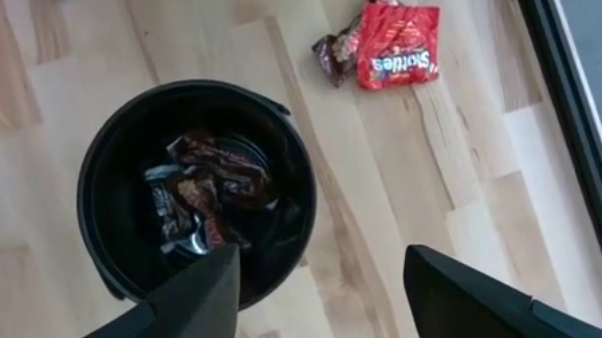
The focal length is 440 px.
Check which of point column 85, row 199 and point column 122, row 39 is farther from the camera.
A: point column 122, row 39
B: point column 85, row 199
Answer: A: point column 122, row 39
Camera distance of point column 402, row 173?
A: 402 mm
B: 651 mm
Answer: A: 402 mm
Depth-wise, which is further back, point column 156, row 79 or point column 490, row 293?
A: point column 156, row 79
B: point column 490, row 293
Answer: A: point column 156, row 79
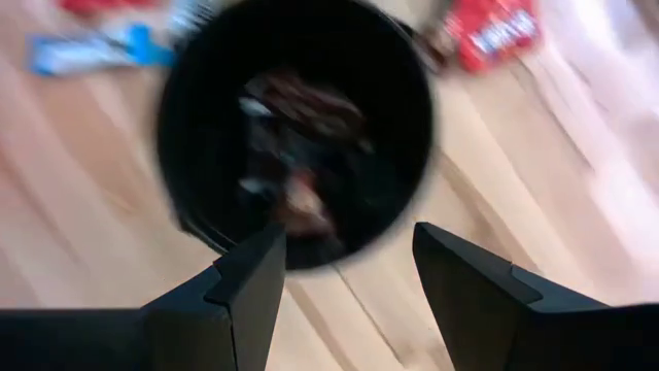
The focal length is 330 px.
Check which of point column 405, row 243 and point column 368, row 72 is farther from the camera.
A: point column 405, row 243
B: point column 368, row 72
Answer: A: point column 405, row 243
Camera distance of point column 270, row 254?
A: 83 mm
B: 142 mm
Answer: A: 83 mm
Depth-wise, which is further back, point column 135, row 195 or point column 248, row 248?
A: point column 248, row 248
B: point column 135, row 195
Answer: B: point column 135, row 195
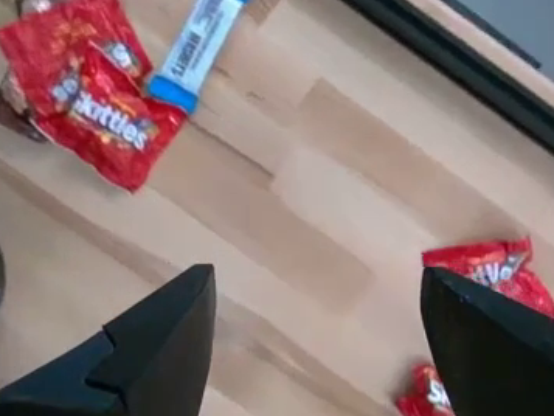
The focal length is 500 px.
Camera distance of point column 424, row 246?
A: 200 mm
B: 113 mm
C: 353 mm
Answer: C: 353 mm
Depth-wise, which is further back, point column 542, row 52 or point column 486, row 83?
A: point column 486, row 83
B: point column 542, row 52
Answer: B: point column 542, row 52
